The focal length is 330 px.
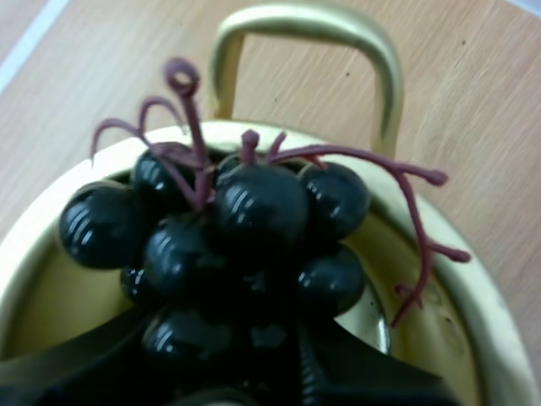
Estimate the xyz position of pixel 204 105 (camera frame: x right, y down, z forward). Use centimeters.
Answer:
(-4.5, -6.6, 21.5)

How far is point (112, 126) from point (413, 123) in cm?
19.6

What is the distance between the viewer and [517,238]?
0.574 feet

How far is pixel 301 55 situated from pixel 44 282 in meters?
0.188

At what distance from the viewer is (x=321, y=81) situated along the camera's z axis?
0.679 ft

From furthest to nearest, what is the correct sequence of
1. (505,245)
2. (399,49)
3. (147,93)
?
(147,93), (399,49), (505,245)

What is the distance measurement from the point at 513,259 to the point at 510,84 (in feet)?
0.330

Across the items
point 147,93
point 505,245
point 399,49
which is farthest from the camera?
point 147,93

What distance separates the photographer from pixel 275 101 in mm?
209

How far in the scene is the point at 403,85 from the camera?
19.7cm

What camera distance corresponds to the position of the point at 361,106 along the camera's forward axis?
0.200 metres

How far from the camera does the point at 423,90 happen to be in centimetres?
19.5

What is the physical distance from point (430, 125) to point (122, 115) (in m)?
0.200

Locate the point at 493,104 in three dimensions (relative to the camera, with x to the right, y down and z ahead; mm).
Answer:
(128, -59, 188)

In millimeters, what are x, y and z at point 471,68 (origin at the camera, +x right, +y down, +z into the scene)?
(118, -82, 193)

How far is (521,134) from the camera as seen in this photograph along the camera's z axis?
7.21 inches

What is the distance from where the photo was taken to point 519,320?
169 mm

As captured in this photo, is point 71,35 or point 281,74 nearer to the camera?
point 281,74

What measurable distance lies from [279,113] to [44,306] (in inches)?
6.25

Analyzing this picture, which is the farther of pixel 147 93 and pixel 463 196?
pixel 147 93

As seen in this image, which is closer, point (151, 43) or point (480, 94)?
point (480, 94)

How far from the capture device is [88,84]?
0.233 meters
